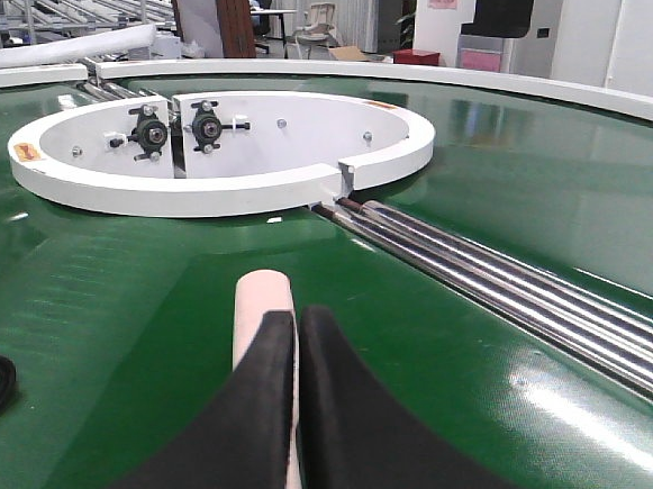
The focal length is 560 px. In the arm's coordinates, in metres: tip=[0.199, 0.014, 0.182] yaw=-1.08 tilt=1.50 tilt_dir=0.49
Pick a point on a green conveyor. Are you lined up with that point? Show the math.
Green conveyor: at (109, 307)
Going straight down, the gripper lands: below the image
Error right in the image ≈ -0.147 m
Error up in the image ≈ 0.288 m
Image right, in the arm's axes = (cos(yaw), sin(yaw)) = (cos(-1.08), sin(-1.08)) = (0.471, -0.882)
Image up, in the arm's axes = (-sin(yaw), cos(yaw)) = (0.882, 0.471)
Move = error right × image right + error up × image up = -0.147 × (0.471, -0.882) + 0.288 × (0.882, 0.471) = (0.185, 0.265) m
Target = tip + move = (0.199, 0.014) + (0.185, 0.265) = (0.384, 0.279) m
Length of the move = √(0.185² + 0.265²) = 0.323 m
Lined up (within 0.02 m)? 0.323 ≥ 0.02, so no
